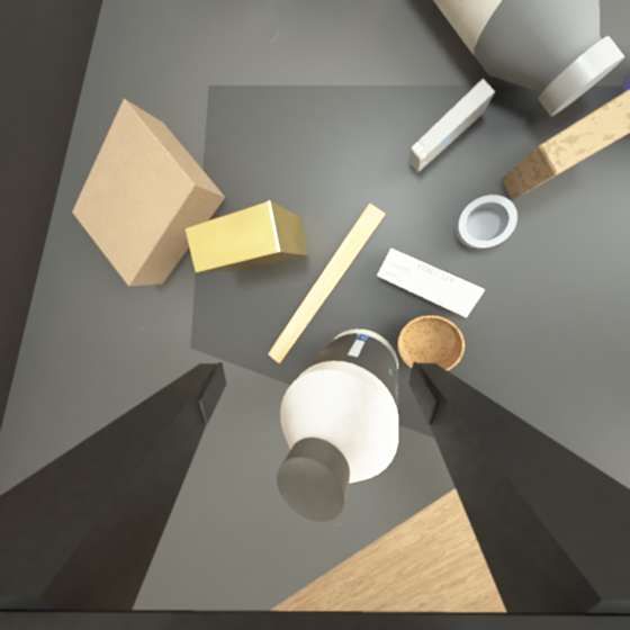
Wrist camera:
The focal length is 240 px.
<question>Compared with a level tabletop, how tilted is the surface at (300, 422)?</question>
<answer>52°</answer>
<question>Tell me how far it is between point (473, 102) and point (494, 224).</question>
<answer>8 centimetres</answer>
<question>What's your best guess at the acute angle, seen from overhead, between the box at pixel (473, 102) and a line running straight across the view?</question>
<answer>40°</answer>
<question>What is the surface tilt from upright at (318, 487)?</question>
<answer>90°</answer>
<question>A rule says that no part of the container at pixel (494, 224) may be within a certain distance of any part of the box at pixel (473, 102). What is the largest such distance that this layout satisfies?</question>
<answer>4 centimetres</answer>
